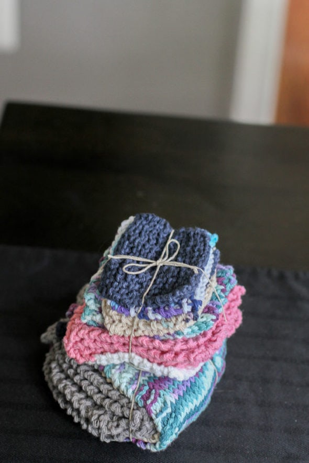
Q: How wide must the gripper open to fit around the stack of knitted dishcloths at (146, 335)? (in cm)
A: ~14.2 centimetres.
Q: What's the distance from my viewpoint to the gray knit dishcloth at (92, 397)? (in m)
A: ~0.783 metres.
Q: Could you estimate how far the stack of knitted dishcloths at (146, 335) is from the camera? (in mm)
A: ~758 millimetres.
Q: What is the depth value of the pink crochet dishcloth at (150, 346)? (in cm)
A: ~75.5 centimetres.
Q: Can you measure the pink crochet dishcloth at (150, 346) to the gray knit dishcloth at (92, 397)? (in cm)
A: ~7.5 centimetres.
